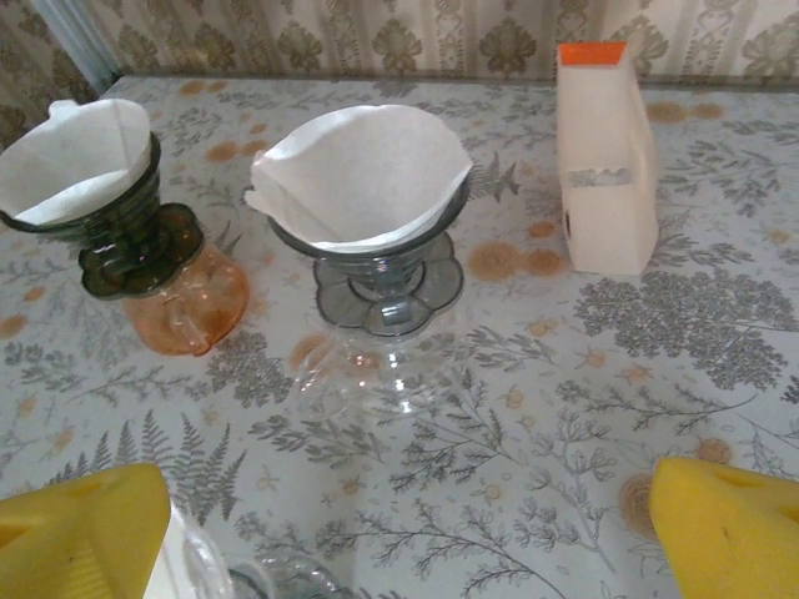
Would the gripper have to move left or right to meet the smoky-grey ribbed dripper near (375, 268)?
1) left 2) right
=> 1
Gripper-to-white paper cone filter near (362, 167) alignment offset, please.
1) right by 22 millimetres / down by 23 millimetres 2) left by 22 millimetres / up by 23 millimetres 3) left by 22 millimetres / down by 23 millimetres 4) right by 22 millimetres / up by 23 millimetres
=> 2
Forward gap along the approach axis between gripper tips and the white paper cone filter near (362, 167)?
1) 208 millimetres 2) 351 millimetres
=> 1
